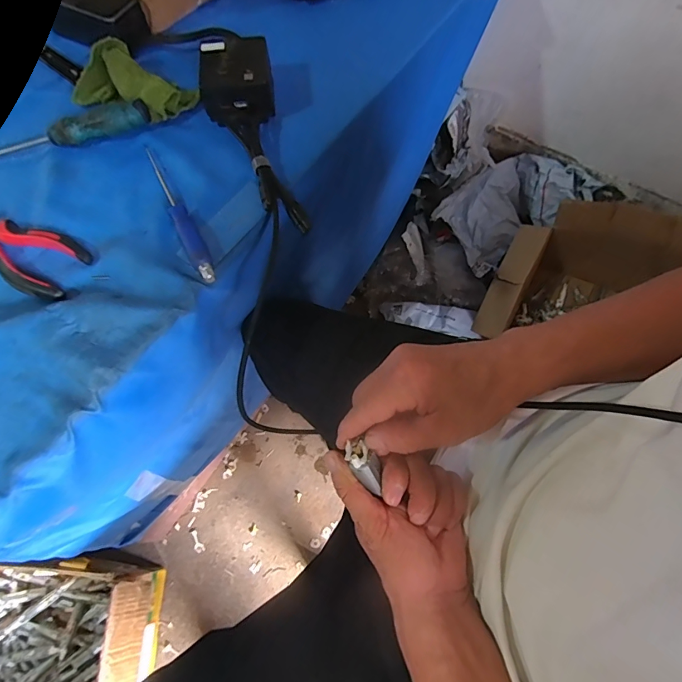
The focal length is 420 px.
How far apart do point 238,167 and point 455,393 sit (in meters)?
0.343

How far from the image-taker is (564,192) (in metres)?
0.883

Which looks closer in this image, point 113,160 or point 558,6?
point 113,160

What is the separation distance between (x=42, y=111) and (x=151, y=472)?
47.3 centimetres

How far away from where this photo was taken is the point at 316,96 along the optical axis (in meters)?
0.497

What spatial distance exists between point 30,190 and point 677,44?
0.935 metres

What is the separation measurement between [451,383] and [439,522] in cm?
11.2

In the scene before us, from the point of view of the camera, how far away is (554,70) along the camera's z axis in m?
0.772

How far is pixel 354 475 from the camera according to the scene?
0.971ft

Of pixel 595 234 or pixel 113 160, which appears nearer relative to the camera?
pixel 113 160

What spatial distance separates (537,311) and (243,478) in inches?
31.10

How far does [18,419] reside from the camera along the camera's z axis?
1.138 feet

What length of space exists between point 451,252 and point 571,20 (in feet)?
1.505

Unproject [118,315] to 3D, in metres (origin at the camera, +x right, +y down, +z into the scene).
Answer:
(-0.200, -0.023, 0.373)

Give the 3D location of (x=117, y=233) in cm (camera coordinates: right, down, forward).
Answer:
(-22.2, -10.7, 41.4)

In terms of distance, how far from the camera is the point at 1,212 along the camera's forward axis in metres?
0.428

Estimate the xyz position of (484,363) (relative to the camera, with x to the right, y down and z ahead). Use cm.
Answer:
(9.2, 1.5, 26.7)

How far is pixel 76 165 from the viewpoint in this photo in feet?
1.498

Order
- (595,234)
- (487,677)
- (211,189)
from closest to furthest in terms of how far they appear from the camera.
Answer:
(487,677) → (211,189) → (595,234)

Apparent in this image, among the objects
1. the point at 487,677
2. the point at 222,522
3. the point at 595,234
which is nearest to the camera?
the point at 487,677

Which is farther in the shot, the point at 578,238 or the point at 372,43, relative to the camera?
the point at 578,238

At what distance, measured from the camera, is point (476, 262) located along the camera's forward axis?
3.175 ft

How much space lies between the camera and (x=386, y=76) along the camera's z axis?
52.8 cm
